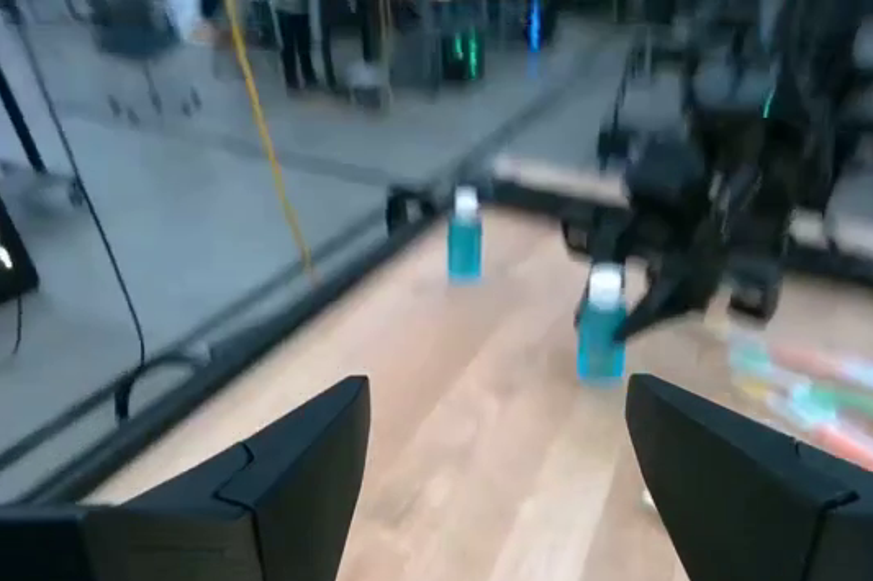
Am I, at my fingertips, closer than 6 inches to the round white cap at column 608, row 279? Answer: nope
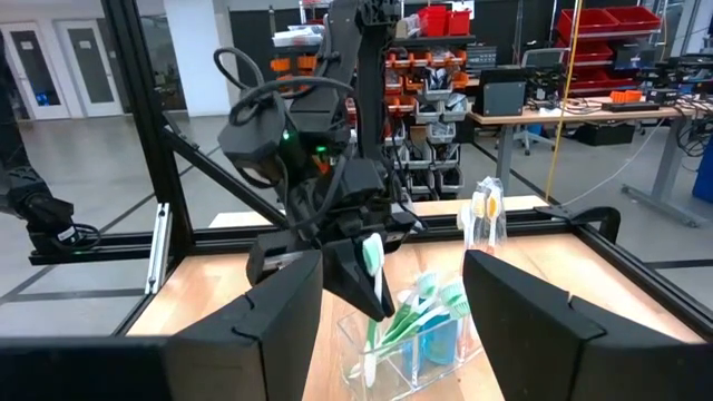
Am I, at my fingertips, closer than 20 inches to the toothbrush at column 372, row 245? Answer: yep
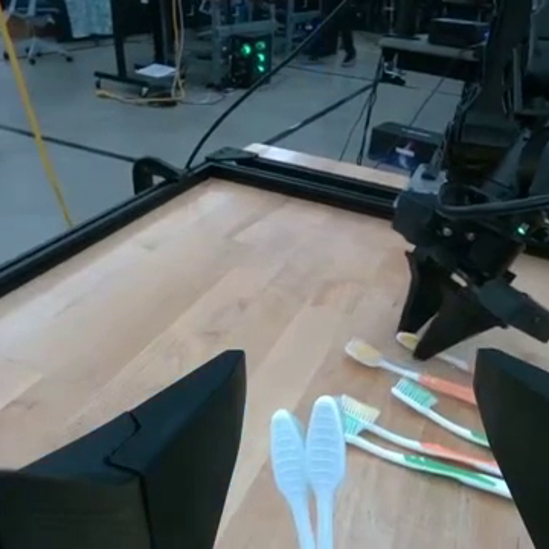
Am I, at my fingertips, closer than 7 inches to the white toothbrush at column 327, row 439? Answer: yep
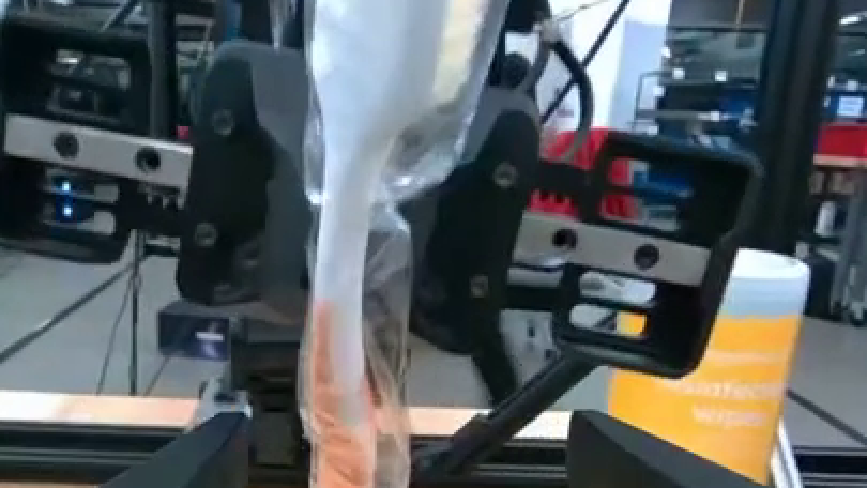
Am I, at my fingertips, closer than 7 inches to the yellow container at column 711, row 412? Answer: nope
